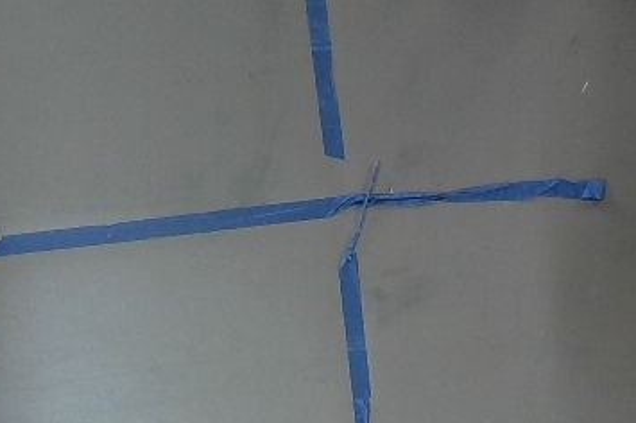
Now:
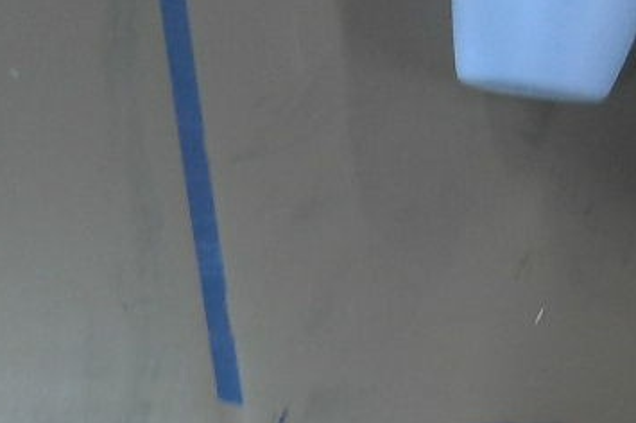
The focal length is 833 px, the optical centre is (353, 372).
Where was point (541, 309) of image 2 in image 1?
[587, 79]
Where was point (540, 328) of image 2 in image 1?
[585, 96]
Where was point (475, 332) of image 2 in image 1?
[533, 98]
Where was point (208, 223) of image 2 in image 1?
[321, 4]
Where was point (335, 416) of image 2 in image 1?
[419, 169]
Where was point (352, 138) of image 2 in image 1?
out of view
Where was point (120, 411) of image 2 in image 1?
[246, 163]
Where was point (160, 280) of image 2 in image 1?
[280, 52]
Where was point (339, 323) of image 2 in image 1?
[424, 90]
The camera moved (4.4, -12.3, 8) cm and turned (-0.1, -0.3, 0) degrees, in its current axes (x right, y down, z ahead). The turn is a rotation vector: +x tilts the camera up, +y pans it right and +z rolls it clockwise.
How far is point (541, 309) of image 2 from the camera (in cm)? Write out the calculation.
Match in image 1: (587, 79)
Lens distortion: small
With the camera's turn undone = (587, 79) rotated by (0.1, 0.3, 0) degrees = (592, 77)
Shift in y = 77 - 309 = -232 px
Pixels from centre = 77 - 372 = -295 px
Depth = (focal length × move down - pixels from centre × move ahead) / shift = (833 × (-12.3) - (-295) × 8) / (-232) = (-10245.9 - (-2360)) / (-232) = -7885.9 / (-232) = 34.0 cm
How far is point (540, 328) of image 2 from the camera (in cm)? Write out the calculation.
Match in image 1: (585, 96)
Lens distortion: small
With the camera's turn undone = (585, 96) rotated by (0.1, 0.3, 0) degrees = (590, 94)
Shift in y = 94 - 328 = -234 px
Pixels from centre = 94 - 372 = -278 px
Depth = (focal length × move down - pixels from centre × move ahead) / shift = (833 × (-12.3) - (-278) × 8) / (-234) = (-10245.9 - (-2224)) / (-234) = -8021.9 / (-234) = 34.3 cm
